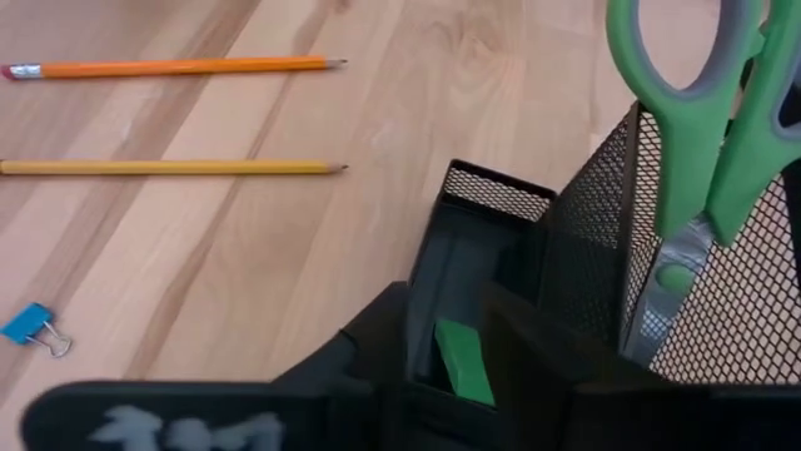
Estimate from the photo: is the tiny blue binder clip at (x=34, y=317) more than 36 centimetres from the gripper's fingertips in a straight line? Format: JSON
=> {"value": false}
Which vertical image direction should the gripper follow to keep its distance from the green eraser at (x=457, y=337)? Format: JSON
=> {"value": "up"}
The tiny blue binder clip at (x=34, y=317) is the destination. Which way should the green eraser at (x=457, y=337) be pushed: left or right? Format: JSON
=> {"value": "left"}
